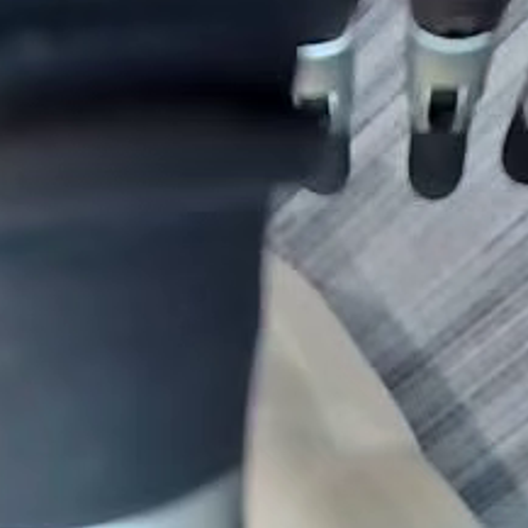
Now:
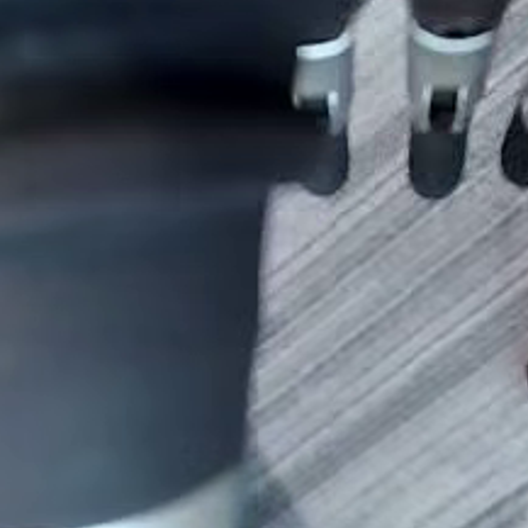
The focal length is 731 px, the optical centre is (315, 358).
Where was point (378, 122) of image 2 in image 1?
out of view
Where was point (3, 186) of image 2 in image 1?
on the gripper
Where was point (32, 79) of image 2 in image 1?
on the gripper
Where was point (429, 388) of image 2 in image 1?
out of view
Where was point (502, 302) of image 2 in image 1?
out of view
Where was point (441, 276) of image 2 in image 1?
out of view
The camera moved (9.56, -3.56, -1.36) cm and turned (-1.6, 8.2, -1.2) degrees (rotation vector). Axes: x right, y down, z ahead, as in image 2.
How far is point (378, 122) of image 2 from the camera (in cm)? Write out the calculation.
In image 1: out of view, so can't triangulate
Depth ≈ 59.7 cm
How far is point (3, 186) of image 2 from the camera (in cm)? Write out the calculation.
In image 1: it moves with the camera, so can't triangulate
Depth ≈ 4.4 cm
